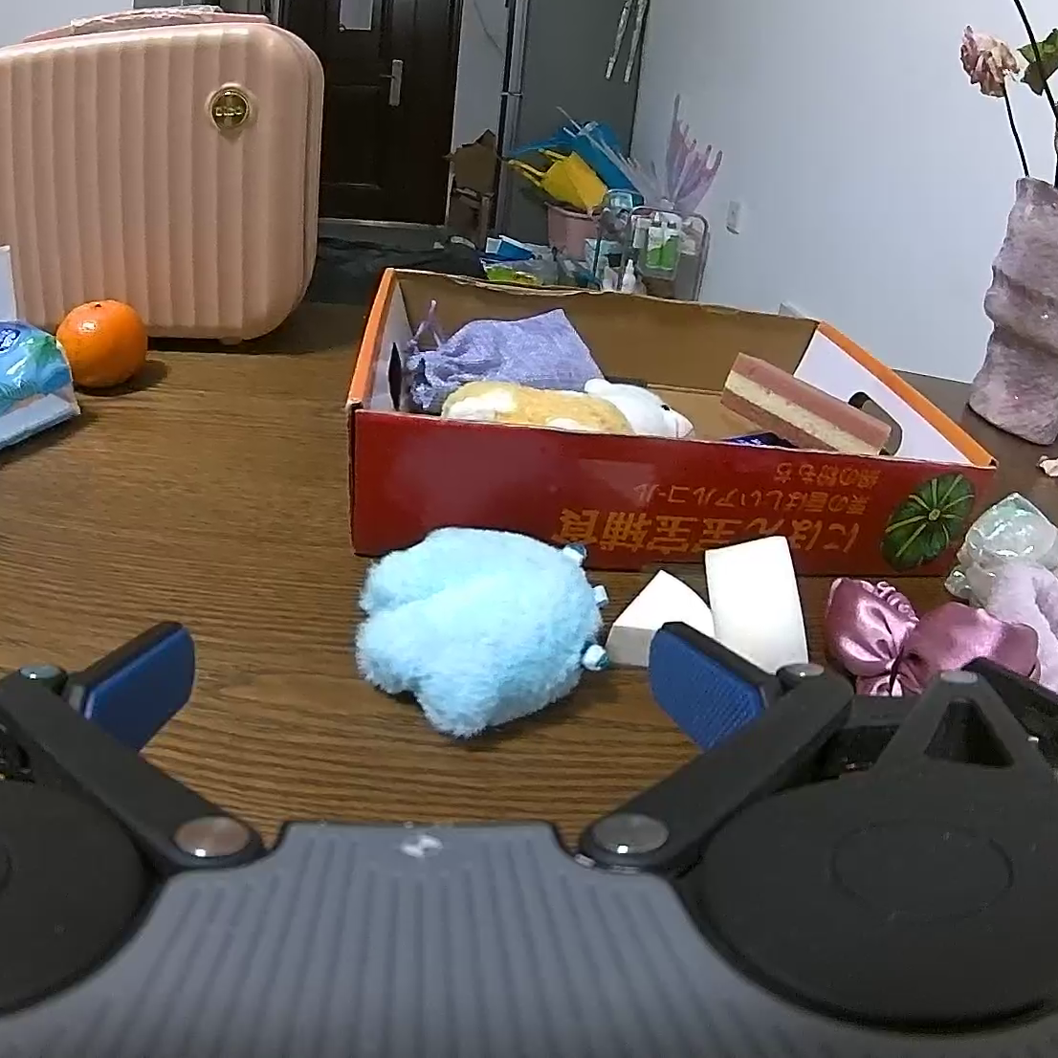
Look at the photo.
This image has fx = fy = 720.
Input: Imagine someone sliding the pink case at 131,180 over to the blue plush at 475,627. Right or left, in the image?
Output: right
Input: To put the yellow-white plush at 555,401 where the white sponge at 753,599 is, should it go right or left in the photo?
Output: right
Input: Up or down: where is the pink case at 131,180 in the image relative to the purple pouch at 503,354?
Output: up
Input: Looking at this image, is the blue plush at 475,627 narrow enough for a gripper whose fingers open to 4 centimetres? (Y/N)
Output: N
